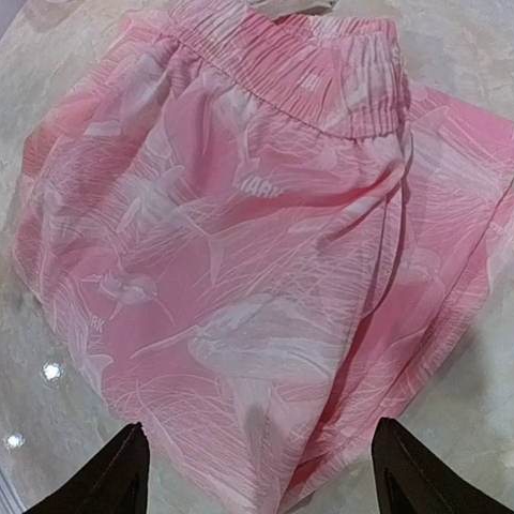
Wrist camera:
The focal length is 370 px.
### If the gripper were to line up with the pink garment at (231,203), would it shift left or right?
left

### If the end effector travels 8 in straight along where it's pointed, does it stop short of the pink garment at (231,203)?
no

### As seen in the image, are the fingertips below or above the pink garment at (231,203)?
below

